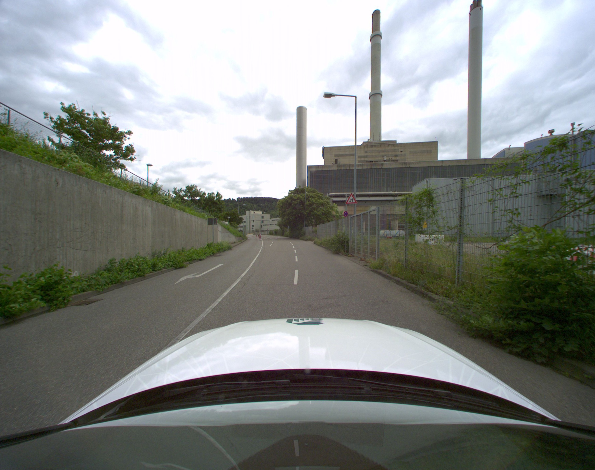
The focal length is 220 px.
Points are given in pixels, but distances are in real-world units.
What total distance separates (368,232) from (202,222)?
48.2 feet

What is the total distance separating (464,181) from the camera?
4905mm

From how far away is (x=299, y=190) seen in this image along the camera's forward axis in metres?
53.0

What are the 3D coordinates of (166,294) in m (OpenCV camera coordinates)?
(-3.59, 1.60, 5.93)

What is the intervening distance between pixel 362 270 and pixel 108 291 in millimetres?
8549

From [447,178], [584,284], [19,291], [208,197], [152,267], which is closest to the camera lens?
[584,284]

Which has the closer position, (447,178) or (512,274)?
(512,274)

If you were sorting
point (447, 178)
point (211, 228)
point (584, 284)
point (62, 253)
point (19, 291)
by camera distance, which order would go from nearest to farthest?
point (584, 284) < point (19, 291) < point (62, 253) < point (211, 228) < point (447, 178)

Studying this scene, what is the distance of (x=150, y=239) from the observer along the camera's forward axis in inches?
438

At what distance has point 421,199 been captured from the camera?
6.54m

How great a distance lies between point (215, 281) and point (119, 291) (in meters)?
2.57

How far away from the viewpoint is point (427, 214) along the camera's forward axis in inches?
255

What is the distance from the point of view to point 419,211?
6497 millimetres

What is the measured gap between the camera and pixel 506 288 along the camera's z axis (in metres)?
3.10

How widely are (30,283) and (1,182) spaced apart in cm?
265

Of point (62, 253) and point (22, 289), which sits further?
point (62, 253)

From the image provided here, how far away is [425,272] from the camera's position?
5623 millimetres

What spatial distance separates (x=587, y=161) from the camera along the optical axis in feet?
9.02

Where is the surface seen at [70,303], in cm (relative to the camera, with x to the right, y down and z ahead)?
(-541, 162, 520)

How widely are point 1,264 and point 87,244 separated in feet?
7.61

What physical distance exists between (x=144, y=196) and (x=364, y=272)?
10.7 metres

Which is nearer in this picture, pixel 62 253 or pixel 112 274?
pixel 62 253

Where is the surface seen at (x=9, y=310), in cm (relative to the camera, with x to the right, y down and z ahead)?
(-547, 143, 417)
